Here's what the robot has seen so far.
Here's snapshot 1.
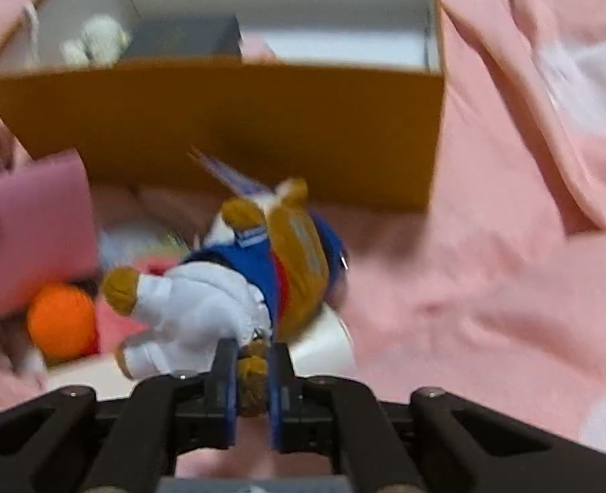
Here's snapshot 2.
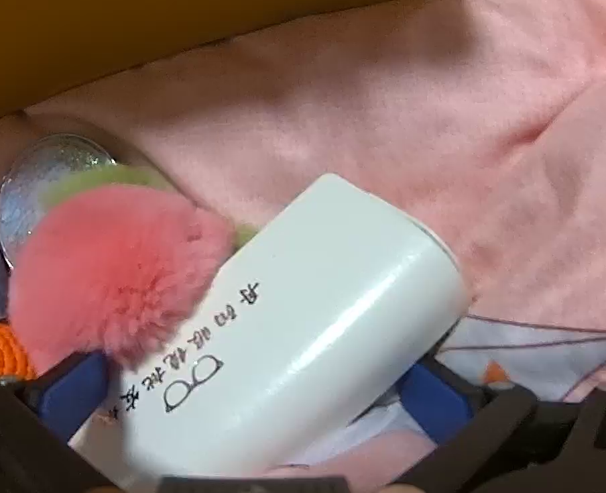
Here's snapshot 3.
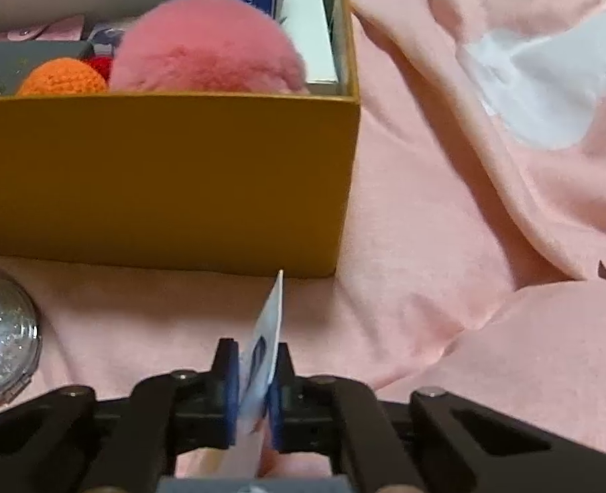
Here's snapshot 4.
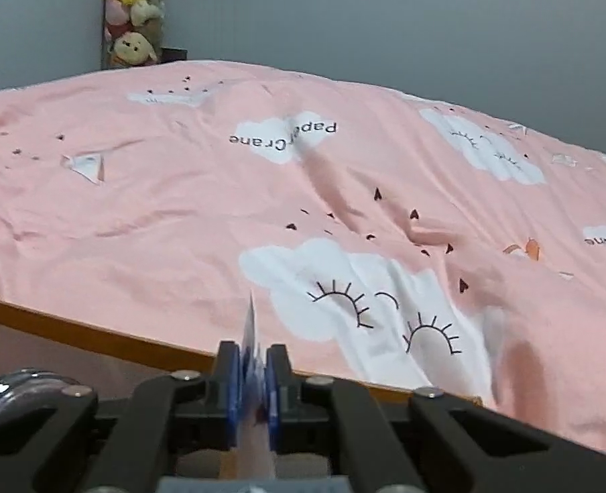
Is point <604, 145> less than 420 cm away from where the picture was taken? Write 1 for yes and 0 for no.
1
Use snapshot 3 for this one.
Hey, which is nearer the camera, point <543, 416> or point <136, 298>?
point <543, 416>
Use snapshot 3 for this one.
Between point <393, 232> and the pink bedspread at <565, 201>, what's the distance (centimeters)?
roughly 9.3 cm
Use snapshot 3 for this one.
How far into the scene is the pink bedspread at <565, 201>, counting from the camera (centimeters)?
roughly 23.2 cm
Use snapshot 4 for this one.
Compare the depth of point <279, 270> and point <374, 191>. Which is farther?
point <374, 191>
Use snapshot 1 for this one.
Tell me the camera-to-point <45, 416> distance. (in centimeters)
roughly 7.7 cm
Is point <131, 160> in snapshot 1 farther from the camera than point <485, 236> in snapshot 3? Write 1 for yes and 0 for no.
1
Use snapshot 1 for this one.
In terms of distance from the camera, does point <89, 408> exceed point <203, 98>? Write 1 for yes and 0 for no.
0
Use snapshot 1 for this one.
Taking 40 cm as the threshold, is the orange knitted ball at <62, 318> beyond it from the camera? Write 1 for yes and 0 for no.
0
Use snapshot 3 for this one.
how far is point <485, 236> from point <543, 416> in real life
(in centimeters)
roughly 13.3 cm
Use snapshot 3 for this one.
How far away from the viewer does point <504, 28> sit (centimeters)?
roughly 31.9 cm
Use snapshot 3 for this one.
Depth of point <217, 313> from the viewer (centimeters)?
roughly 23.7 cm
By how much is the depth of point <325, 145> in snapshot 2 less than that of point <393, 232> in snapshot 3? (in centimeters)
8.1 cm
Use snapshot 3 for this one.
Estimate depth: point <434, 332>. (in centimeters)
roughly 22.5 cm
